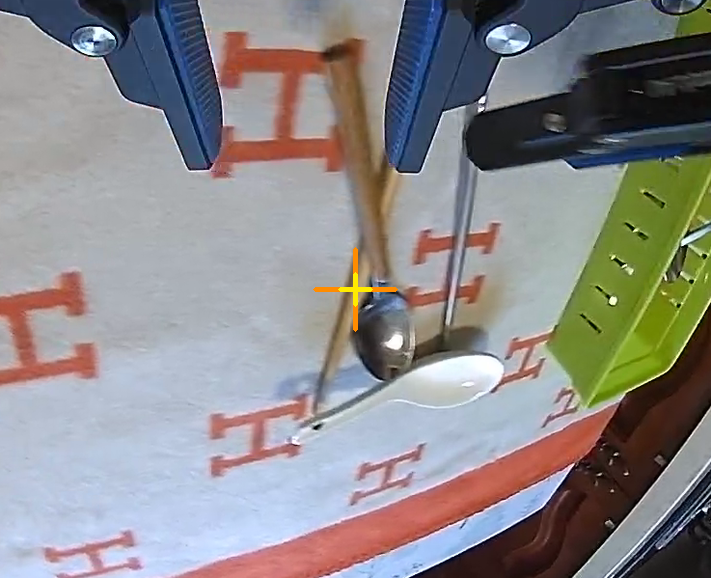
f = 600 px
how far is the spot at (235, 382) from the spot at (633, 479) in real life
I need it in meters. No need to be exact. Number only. 0.61
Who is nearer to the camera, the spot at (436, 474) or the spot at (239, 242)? spot at (239, 242)
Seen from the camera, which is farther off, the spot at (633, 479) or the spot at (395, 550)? spot at (633, 479)
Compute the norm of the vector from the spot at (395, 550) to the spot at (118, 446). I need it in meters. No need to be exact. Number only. 0.30
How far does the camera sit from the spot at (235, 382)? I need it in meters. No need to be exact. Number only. 0.23
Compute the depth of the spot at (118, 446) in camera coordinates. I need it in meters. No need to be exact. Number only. 0.22
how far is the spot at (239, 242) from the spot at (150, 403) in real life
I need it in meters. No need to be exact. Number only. 0.07
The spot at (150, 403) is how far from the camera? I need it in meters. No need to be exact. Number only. 0.21
